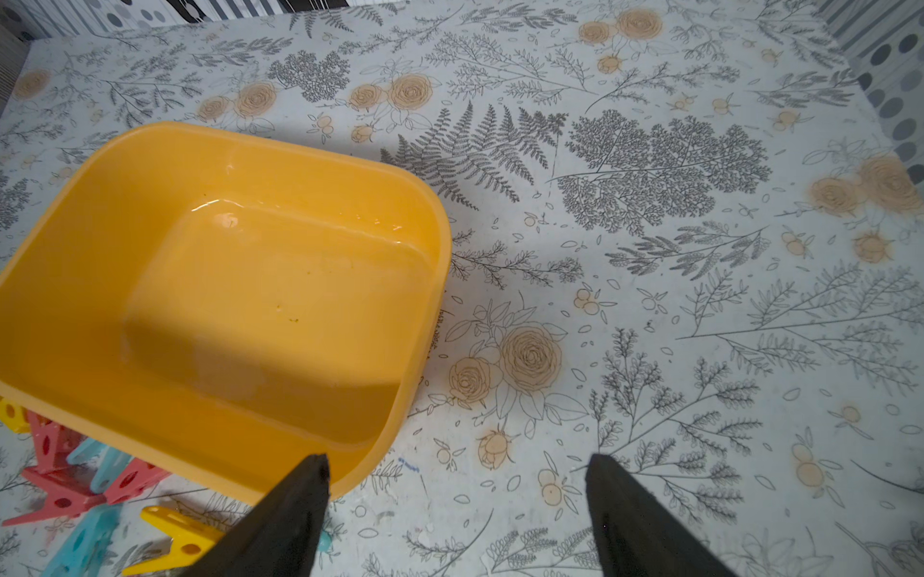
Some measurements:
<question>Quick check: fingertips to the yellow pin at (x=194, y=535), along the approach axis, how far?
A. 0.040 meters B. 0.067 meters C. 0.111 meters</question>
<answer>A. 0.040 meters</answer>
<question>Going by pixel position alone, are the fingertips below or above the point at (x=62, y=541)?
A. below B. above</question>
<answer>B. above</answer>
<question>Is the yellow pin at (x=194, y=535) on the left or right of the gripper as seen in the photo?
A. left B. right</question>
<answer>A. left</answer>
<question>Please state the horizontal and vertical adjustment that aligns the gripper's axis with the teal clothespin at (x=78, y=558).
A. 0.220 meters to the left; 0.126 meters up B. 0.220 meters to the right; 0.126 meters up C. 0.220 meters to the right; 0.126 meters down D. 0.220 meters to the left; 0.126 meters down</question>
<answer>D. 0.220 meters to the left; 0.126 meters down</answer>
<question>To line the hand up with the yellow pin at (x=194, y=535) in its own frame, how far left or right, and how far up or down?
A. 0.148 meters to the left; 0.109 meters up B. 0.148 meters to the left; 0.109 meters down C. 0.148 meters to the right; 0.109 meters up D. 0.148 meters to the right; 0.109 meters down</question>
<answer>B. 0.148 meters to the left; 0.109 meters down</answer>
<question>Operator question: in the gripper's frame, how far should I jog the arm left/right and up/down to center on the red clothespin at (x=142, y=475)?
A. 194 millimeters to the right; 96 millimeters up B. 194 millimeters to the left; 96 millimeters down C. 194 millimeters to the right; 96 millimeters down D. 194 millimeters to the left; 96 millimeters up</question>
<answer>B. 194 millimeters to the left; 96 millimeters down</answer>
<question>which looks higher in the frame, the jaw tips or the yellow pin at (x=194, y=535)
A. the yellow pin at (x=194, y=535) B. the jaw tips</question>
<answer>B. the jaw tips</answer>
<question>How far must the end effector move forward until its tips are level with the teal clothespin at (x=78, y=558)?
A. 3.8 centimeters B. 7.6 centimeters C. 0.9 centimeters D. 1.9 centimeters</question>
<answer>A. 3.8 centimeters</answer>
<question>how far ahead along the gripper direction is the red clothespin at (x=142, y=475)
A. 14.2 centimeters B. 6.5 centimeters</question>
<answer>B. 6.5 centimeters</answer>
